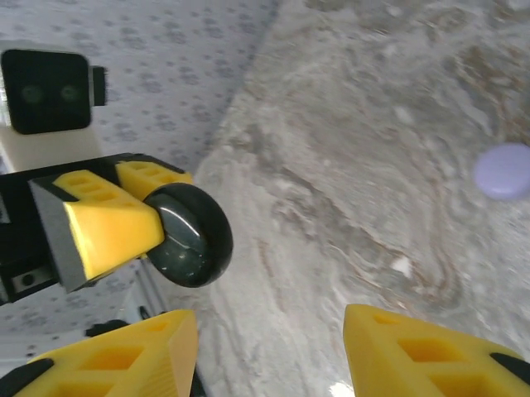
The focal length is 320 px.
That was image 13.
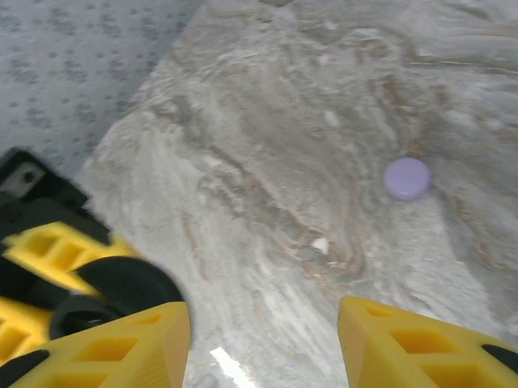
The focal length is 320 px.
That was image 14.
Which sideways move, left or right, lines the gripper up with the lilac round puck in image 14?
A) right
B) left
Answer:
A
